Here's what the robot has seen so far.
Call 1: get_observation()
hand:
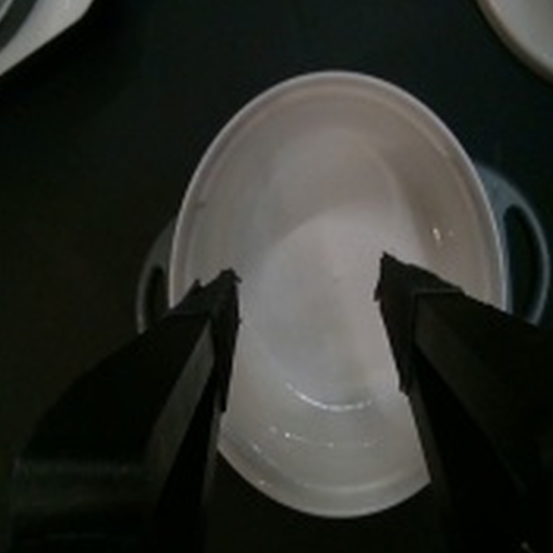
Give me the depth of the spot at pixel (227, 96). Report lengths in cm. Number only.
22.5
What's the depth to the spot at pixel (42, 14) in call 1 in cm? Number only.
20.8
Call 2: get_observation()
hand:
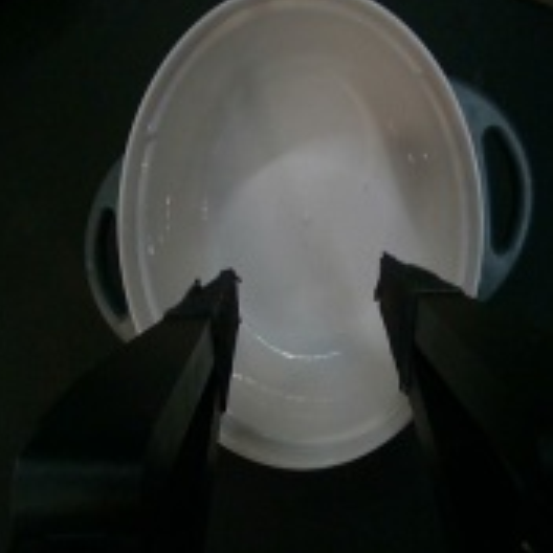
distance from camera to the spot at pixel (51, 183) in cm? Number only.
21.7
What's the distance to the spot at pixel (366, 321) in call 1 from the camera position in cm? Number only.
21.6
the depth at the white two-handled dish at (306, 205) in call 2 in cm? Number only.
19.9
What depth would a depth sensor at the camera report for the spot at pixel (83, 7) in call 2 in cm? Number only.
20.9
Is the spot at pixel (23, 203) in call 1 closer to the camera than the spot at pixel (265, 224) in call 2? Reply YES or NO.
NO
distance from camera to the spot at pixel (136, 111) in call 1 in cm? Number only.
23.1
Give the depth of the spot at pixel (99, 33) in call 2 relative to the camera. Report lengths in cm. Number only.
20.9
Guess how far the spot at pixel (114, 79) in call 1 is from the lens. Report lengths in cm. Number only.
23.2
